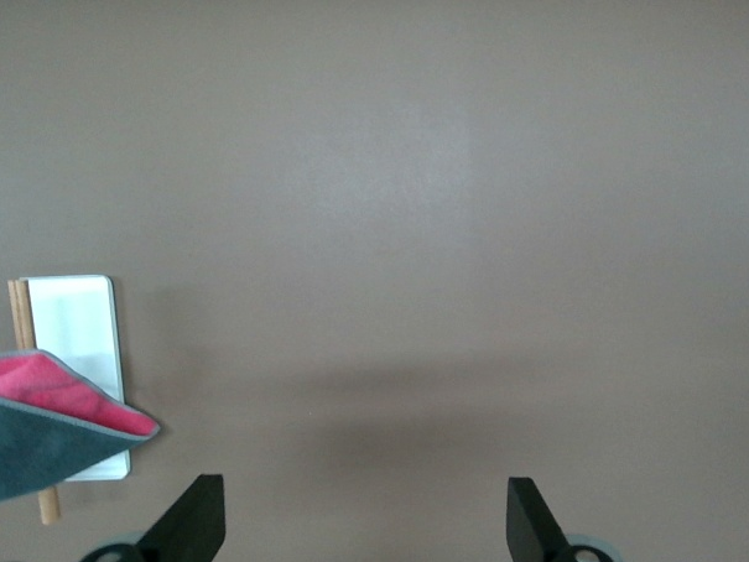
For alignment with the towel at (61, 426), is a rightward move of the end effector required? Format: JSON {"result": false}
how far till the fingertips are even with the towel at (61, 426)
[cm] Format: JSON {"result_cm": 27.8}
